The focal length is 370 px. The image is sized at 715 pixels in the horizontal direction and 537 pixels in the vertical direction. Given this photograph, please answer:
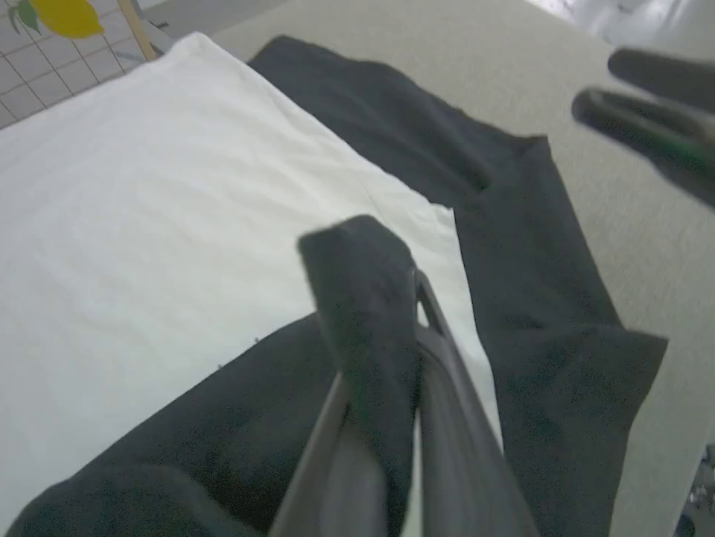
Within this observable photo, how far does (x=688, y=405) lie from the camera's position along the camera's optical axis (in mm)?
193

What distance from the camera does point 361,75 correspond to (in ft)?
0.96

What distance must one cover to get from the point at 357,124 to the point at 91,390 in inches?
8.74

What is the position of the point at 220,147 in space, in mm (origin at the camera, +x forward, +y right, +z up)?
(250, -92, 81)

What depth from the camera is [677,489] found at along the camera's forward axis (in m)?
0.17

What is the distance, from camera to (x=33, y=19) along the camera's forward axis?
58.6cm

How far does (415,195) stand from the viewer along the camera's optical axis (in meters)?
0.24

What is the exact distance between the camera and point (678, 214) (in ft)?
0.83

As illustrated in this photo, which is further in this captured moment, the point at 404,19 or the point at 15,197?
the point at 404,19

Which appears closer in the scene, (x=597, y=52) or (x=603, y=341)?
(x=603, y=341)

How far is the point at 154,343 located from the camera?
0.619 feet

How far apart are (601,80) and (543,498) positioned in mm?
361

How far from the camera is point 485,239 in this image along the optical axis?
0.751ft

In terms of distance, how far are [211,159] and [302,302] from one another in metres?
0.12

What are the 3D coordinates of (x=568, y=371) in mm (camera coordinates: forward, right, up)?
(189, 113, -55)

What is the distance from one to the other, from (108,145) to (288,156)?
0.386 ft

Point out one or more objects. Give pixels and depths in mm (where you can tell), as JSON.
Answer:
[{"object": "shirt", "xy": [101, 224], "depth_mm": 219}, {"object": "black sleeve", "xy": [362, 277]}, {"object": "grey counter", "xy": [646, 247], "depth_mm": 240}]
